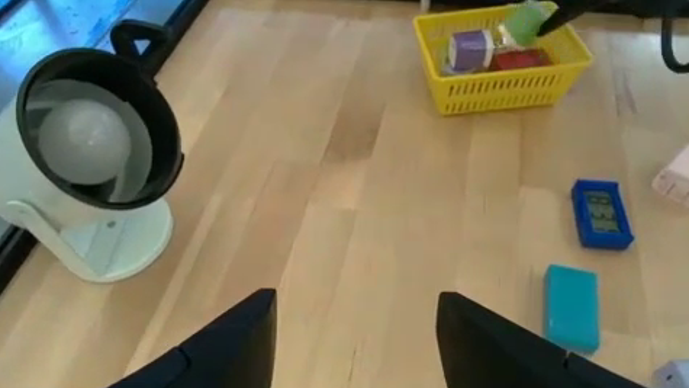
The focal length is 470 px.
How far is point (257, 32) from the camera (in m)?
0.62
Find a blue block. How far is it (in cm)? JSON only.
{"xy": [573, 333], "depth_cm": 33.2}
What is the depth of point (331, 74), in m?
0.55
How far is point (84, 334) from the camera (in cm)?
37.9
